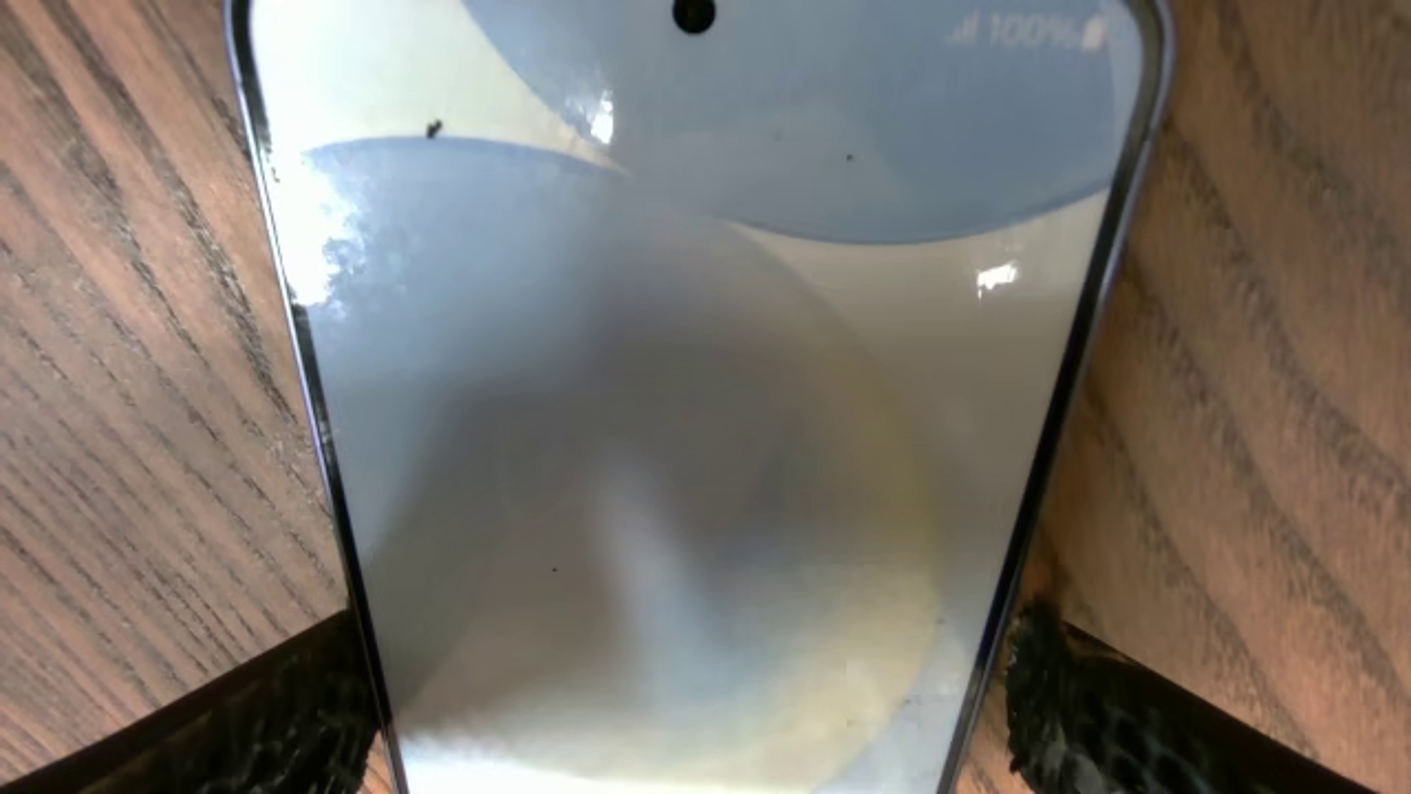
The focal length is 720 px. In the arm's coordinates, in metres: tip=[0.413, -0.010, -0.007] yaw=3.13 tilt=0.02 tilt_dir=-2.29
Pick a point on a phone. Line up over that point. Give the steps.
Phone: pixel (693, 239)
Spot straight below the gripper: (700, 651)
Offset right in the picture: about -0.002 m
Offset up in the picture: about 0.055 m
Picture right, in the arm's axes = (cos(yaw), sin(yaw)) = (cos(3.13), sin(3.13)) = (-1.000, 0.012)
Picture up, in the arm's axes = (-sin(yaw), cos(yaw)) = (-0.012, -1.000)
Move = offset right * picture right + offset up * picture up = -0.002 * (-1.000, 0.012) + 0.055 * (-0.012, -1.000) = (0.001, -0.055) m
New position = tip + move = (0.413, -0.010) + (0.001, -0.055) = (0.414, -0.065) m
Distance to move = sqrt(0.001^2 + (-0.055)^2) = 0.055 m
Lined up before moving (within 0.02 m)? 0.055 >= 0.02, so no
